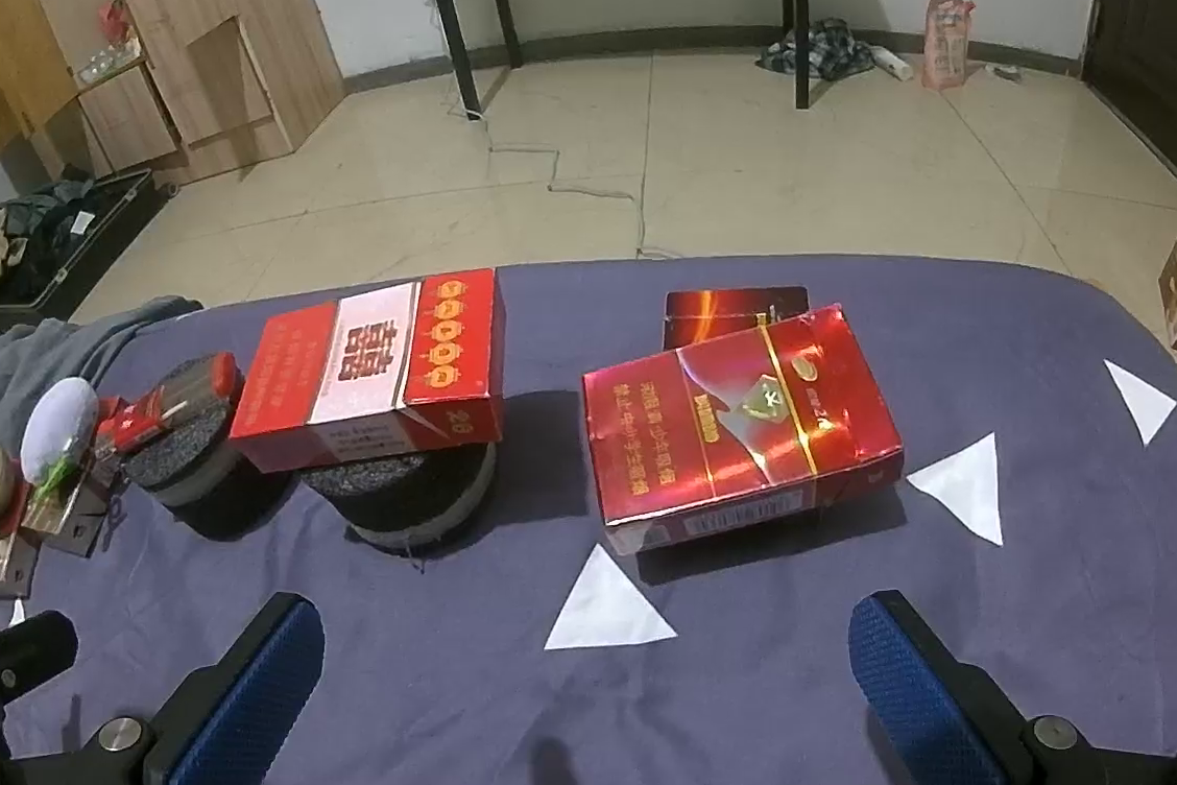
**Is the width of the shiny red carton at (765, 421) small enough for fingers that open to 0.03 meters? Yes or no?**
No

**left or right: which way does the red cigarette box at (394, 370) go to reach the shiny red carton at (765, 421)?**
Right

